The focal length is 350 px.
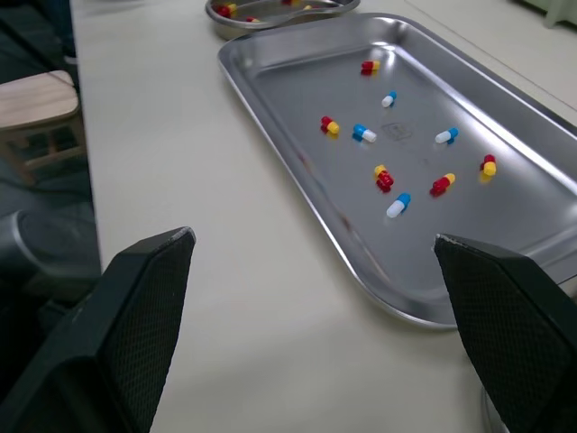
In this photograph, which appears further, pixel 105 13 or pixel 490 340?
pixel 105 13

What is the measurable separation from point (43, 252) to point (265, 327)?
28.3 cm

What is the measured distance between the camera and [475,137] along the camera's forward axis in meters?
0.28

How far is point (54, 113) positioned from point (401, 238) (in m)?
1.23

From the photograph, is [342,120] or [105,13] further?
[105,13]

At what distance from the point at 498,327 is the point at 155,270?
73 millimetres

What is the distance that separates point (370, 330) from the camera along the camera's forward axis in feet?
0.59

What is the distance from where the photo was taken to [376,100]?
0.31 m

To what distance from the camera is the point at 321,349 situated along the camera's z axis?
17.4 centimetres

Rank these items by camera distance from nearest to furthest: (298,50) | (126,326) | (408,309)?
(126,326) → (408,309) → (298,50)

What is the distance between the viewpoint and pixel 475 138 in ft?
0.92

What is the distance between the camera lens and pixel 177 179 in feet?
0.81

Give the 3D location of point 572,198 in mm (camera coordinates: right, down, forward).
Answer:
(199, -14, 243)

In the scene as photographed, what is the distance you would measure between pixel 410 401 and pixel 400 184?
143 millimetres

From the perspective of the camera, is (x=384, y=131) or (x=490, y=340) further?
(x=384, y=131)

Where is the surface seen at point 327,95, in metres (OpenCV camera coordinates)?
(0.035, -0.110, 0.314)

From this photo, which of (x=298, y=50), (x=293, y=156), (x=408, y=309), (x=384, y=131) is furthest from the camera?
(x=298, y=50)

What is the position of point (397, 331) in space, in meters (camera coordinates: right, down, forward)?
(0.055, 0.058, 0.179)

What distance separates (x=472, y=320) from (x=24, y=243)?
390mm

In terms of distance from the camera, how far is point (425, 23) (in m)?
0.41

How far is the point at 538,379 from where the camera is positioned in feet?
0.20

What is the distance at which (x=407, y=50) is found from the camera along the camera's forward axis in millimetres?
360

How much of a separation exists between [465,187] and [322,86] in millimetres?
157
